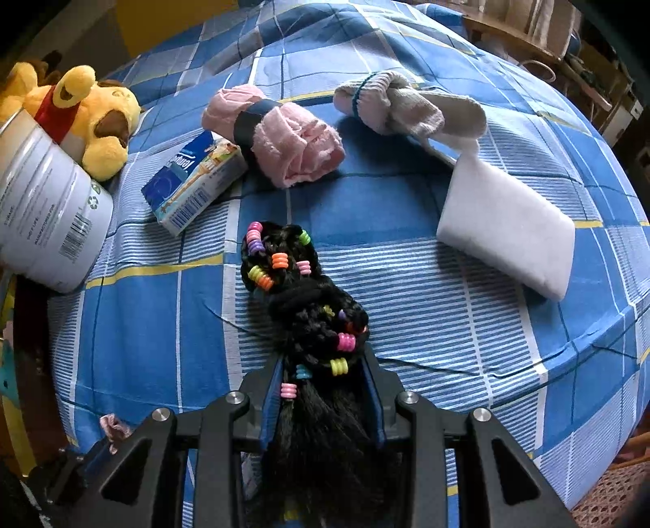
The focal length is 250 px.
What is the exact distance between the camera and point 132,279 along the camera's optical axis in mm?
149

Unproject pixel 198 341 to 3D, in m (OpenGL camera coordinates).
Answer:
(-0.070, -0.034, -0.131)

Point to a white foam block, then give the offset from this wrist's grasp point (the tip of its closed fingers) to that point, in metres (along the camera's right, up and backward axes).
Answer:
(508,231), offset (0.103, 0.065, 0.023)

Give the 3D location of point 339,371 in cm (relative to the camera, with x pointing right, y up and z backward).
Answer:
(0.8, -3.5, -9.7)

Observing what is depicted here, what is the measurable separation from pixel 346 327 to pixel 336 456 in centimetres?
5.4

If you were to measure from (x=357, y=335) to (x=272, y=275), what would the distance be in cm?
4.6

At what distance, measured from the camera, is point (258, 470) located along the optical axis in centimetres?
10.2

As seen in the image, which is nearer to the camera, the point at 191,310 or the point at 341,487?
the point at 341,487

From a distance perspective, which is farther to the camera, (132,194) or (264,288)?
(132,194)

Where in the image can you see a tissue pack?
[194,182]

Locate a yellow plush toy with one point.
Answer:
(92, 117)

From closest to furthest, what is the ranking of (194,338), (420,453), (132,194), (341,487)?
(420,453) < (341,487) < (194,338) < (132,194)

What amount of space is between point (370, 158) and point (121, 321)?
21.7 centimetres

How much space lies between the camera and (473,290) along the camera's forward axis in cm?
12.2

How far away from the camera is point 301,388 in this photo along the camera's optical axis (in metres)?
0.099

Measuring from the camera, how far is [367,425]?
86mm

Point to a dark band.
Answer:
(249, 126)

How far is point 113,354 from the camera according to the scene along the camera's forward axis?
0.134m

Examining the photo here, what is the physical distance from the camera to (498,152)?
14.7 cm

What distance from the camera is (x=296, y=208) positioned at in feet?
0.496

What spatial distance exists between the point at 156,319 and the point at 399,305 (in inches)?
5.92
